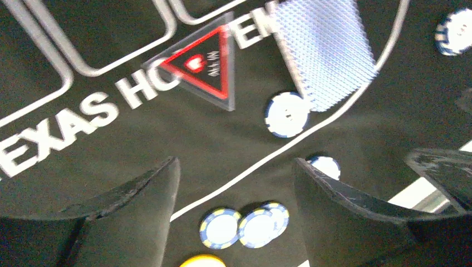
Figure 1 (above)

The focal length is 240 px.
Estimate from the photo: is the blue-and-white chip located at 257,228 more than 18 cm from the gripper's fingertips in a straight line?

No.

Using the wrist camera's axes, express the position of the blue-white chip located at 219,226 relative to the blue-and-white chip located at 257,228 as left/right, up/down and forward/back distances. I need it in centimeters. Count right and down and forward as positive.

[-3.6, -0.5, -0.9]

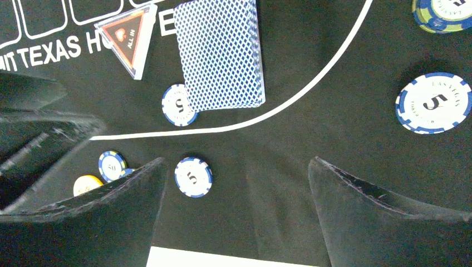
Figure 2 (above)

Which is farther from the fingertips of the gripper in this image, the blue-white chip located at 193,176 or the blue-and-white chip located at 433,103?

blue-and-white chip

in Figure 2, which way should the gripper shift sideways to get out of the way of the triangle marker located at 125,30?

right

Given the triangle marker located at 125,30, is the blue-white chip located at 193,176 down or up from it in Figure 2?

down

